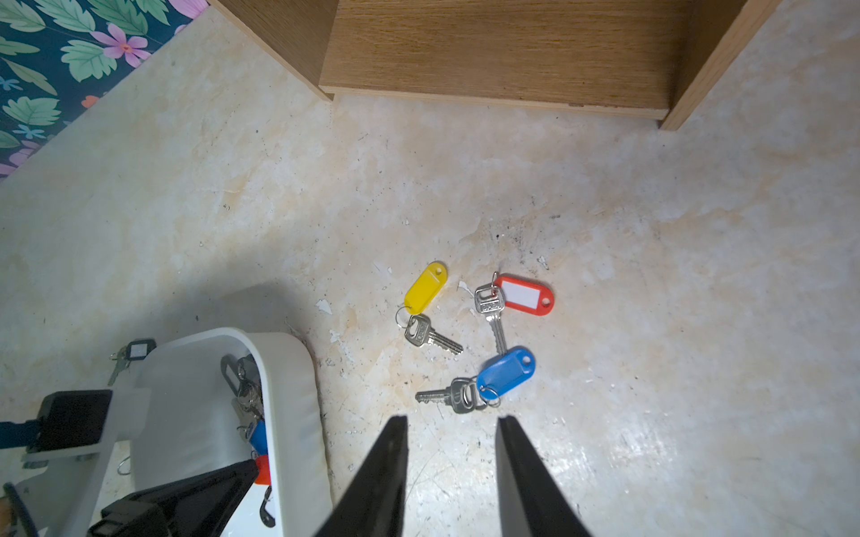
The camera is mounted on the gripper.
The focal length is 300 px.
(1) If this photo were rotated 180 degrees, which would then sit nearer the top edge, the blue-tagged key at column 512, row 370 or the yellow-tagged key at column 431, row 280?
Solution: the blue-tagged key
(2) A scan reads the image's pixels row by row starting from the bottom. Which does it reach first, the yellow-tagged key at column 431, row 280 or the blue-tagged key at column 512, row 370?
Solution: the blue-tagged key
